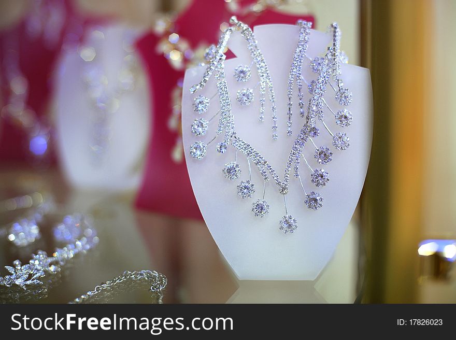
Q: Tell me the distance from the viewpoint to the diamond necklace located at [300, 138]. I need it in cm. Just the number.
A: 51.1
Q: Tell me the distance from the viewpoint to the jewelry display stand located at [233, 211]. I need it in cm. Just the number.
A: 51.9
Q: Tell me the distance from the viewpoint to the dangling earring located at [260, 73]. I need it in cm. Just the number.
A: 51.2
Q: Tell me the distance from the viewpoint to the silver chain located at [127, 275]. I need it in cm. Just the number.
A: 54.8
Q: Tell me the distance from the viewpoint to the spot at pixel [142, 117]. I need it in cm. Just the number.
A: 81.5
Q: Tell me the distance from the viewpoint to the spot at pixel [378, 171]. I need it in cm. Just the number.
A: 53.3
